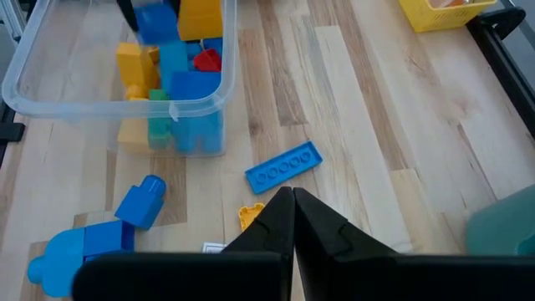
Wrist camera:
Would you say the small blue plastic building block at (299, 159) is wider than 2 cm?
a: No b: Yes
b: Yes
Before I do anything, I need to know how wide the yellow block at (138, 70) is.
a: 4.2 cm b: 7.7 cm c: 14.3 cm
a: 4.2 cm
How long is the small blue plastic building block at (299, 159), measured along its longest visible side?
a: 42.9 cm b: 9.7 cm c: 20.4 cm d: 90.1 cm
b: 9.7 cm
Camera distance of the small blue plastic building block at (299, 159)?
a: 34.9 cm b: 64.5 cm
a: 34.9 cm
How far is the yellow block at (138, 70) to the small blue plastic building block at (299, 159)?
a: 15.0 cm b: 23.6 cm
b: 23.6 cm
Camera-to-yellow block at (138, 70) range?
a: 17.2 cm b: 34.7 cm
b: 34.7 cm
